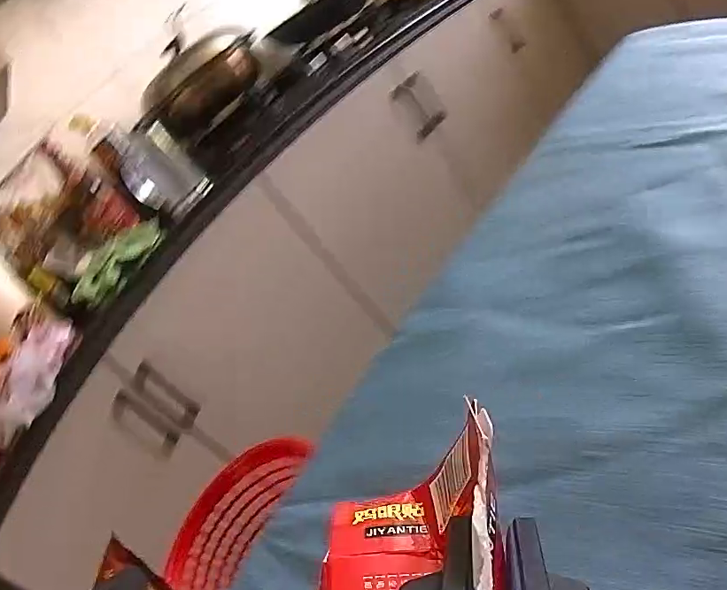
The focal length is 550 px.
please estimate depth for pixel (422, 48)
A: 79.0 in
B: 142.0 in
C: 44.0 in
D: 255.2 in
C
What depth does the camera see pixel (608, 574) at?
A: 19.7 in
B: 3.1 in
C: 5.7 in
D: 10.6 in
C
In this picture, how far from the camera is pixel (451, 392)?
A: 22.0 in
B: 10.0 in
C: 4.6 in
B
